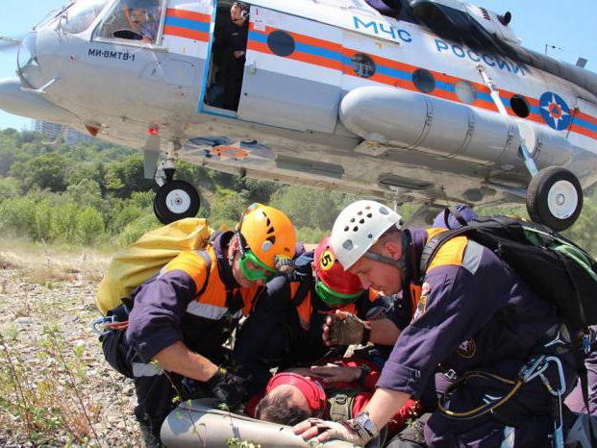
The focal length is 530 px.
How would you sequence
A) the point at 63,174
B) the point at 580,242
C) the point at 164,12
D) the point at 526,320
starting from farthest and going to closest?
the point at 63,174 > the point at 580,242 > the point at 164,12 > the point at 526,320

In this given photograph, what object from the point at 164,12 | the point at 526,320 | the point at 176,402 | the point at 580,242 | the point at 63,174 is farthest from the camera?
the point at 63,174

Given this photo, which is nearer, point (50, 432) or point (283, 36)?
point (50, 432)

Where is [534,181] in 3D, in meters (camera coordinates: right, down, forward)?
(3.27, -0.59, 7.26)

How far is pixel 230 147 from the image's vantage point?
25.6ft

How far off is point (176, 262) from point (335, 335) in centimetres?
122

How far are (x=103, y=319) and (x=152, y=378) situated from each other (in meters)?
0.55

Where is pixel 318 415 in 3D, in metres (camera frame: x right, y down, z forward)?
(0.12, 1.10, 3.02)

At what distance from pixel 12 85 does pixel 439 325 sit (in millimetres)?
7178

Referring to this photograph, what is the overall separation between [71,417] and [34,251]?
33.3 ft

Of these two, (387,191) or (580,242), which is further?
(580,242)

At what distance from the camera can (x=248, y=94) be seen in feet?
22.5

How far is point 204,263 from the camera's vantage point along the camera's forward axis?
3211mm

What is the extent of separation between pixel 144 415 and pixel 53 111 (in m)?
5.45

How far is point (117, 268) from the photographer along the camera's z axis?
3.58 m

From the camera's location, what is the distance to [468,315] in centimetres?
256

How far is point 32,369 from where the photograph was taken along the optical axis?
4.07 m

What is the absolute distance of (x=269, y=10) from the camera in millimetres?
7067

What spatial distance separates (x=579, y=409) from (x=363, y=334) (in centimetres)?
142

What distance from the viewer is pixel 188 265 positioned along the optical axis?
10.4 ft

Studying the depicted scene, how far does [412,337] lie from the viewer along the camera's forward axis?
8.46 feet

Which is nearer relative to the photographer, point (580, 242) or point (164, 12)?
point (164, 12)

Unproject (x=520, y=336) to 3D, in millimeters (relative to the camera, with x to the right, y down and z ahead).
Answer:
(1199, 610, 2828)
